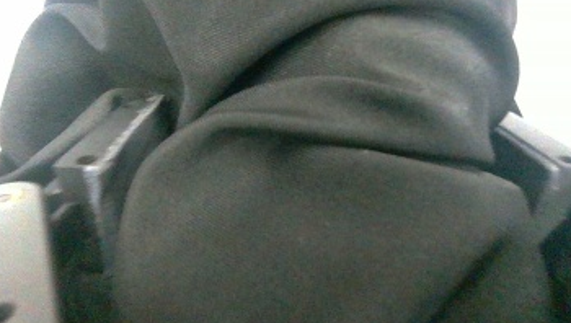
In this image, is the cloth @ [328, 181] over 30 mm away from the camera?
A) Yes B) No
A
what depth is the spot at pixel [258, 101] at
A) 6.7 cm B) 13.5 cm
A
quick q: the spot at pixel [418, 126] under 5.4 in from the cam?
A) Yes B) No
A
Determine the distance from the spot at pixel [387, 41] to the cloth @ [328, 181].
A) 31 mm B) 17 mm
A
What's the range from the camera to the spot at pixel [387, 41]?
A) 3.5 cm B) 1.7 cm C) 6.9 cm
C
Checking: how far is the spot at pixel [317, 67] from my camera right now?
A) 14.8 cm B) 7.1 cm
B
